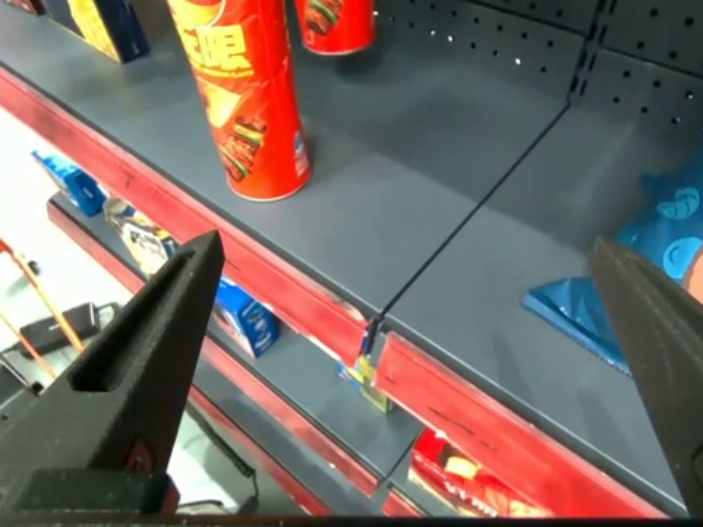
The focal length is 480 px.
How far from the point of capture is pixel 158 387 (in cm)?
8.7

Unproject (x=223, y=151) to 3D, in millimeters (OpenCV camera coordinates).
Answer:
(-90, -80, 348)

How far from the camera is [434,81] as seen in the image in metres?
0.46

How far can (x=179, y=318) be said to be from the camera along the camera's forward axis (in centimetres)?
9.7

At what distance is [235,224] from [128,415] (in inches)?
11.81

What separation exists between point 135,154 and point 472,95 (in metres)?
0.31

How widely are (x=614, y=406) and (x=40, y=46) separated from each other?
653 mm

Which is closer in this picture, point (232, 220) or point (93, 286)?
point (232, 220)

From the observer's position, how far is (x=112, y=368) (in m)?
0.09

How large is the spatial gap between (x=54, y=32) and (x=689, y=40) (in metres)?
0.64

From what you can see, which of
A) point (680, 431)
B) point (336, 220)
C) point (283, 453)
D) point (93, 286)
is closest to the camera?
point (680, 431)

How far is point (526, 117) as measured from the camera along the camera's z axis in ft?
1.39

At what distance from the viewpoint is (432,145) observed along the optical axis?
40.6 centimetres

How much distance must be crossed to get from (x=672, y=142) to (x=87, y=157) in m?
0.53

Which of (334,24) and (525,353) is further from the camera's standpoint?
(334,24)

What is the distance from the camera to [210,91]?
303mm

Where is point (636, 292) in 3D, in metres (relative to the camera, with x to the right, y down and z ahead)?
(0.059, 0.006, 0.097)

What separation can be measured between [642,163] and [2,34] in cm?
69.0

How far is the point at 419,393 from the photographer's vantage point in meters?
0.30

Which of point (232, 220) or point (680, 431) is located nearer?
point (680, 431)

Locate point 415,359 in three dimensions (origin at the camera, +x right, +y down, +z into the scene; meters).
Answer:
(0.040, 0.058, 0.293)

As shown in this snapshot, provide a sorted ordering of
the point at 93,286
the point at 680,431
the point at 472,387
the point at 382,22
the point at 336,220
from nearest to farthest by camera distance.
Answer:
the point at 680,431, the point at 472,387, the point at 336,220, the point at 382,22, the point at 93,286

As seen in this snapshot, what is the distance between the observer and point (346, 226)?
0.35m
